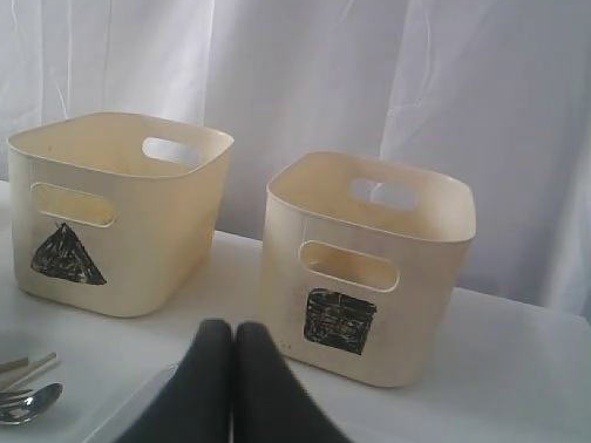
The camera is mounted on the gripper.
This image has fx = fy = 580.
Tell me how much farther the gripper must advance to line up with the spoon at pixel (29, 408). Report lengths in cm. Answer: 24 centimeters
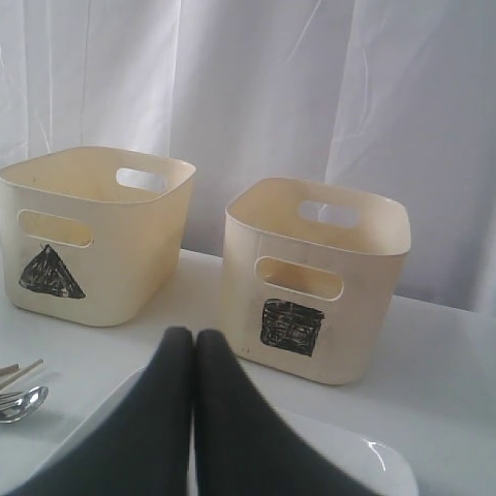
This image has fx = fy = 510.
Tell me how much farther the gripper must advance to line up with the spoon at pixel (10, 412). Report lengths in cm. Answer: 24 centimeters
